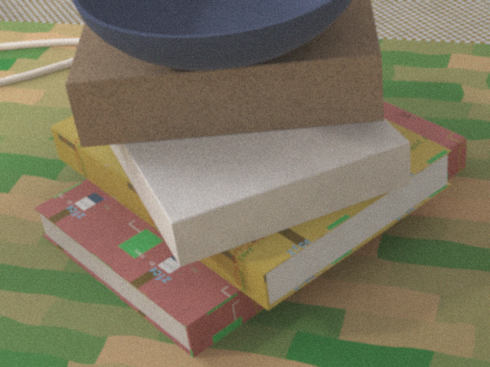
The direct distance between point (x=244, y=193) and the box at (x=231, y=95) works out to 6.8 cm.
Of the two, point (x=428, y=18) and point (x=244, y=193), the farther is point (x=428, y=18).
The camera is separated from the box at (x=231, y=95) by 59.9 cm.
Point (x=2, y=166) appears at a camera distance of 77.4 cm.
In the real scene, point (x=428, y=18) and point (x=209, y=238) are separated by 193.5 cm, point to point.
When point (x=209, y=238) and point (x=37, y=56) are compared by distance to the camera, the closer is point (x=209, y=238).
